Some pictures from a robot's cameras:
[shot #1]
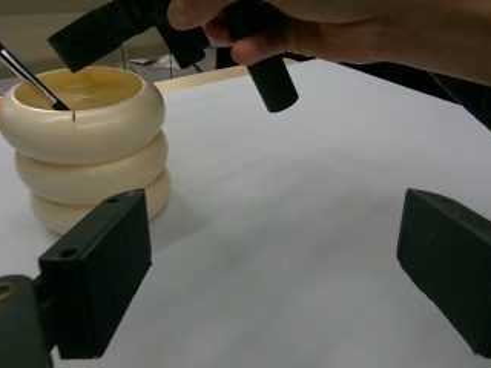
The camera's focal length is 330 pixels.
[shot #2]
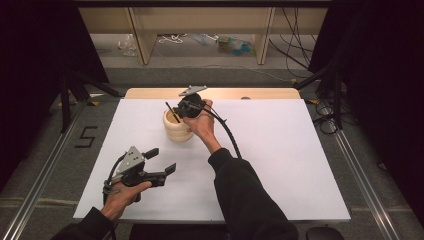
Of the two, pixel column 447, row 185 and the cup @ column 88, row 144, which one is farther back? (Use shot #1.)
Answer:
pixel column 447, row 185
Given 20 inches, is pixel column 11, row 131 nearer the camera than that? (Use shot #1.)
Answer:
yes
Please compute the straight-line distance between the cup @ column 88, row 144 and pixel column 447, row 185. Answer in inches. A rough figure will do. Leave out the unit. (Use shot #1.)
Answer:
13
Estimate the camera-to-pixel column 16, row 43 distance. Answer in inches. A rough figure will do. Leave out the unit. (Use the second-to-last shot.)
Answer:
54
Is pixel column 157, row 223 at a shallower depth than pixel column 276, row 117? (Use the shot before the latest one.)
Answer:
yes
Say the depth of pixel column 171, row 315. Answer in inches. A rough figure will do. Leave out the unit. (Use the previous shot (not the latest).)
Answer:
8
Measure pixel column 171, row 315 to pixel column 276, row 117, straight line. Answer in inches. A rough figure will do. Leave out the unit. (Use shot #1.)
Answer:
12
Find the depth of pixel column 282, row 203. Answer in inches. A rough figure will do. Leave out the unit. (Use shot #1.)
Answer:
12
